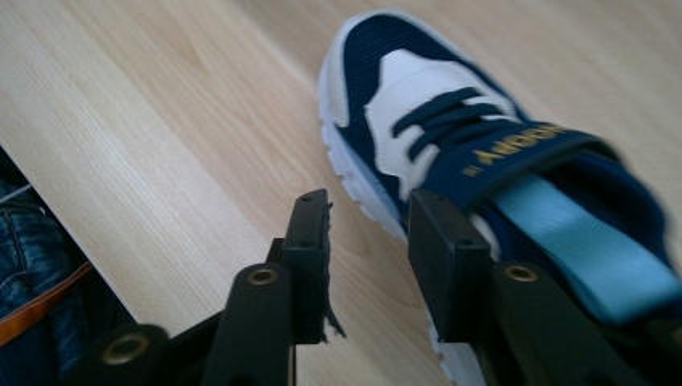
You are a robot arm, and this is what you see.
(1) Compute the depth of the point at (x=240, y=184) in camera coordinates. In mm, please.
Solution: About 205 mm from the camera.
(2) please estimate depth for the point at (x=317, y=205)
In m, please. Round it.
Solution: Depth: 0.09 m.
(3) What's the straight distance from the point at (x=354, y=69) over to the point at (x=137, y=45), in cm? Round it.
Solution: ~16 cm
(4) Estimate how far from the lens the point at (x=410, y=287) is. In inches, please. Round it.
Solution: Somewhere near 8 in.
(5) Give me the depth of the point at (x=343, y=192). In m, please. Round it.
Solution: Roughly 0.20 m.
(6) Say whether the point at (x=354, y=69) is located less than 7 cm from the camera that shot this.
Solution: no
